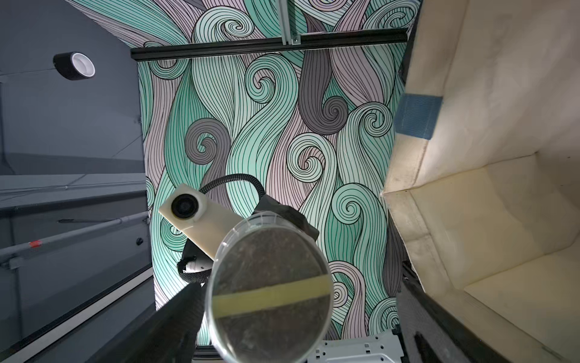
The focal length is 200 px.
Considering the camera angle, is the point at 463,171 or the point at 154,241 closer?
the point at 463,171

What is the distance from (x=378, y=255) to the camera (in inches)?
29.92

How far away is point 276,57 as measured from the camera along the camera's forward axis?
0.74 m

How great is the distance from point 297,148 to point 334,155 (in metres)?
0.14

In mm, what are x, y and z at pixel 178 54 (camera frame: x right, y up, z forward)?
(-429, 427, 744)

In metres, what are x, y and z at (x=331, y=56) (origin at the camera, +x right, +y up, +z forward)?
(0.129, 0.411, 0.732)

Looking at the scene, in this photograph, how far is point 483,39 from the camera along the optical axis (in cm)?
15.9

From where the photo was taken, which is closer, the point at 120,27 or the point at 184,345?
the point at 184,345

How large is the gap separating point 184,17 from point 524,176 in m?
0.84

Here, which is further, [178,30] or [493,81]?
[178,30]

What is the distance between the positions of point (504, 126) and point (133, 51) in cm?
105.2

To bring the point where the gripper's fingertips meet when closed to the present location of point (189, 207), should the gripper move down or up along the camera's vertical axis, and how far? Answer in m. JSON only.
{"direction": "up", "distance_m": 0.025}

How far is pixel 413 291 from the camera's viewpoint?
0.270ft

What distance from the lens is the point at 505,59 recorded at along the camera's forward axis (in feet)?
0.55

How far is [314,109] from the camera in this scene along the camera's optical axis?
0.74 meters

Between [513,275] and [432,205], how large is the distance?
0.319 feet

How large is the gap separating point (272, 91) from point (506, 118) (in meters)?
0.67

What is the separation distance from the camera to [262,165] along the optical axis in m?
0.77

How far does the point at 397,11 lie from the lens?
617 mm

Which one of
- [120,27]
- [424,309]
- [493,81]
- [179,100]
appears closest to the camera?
[424,309]

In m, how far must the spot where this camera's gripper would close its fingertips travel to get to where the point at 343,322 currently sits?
0.85

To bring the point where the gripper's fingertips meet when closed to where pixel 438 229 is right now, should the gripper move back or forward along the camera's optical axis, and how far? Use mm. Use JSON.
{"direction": "forward", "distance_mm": 127}

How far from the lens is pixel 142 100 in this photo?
2.582 ft

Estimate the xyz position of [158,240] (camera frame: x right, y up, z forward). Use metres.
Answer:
(-0.542, -0.225, 0.806)

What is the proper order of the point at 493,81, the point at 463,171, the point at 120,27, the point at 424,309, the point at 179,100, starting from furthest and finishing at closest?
the point at 179,100, the point at 120,27, the point at 463,171, the point at 493,81, the point at 424,309

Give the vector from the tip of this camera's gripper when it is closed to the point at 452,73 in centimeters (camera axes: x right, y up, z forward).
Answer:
(13.0, 13.3, 7.5)
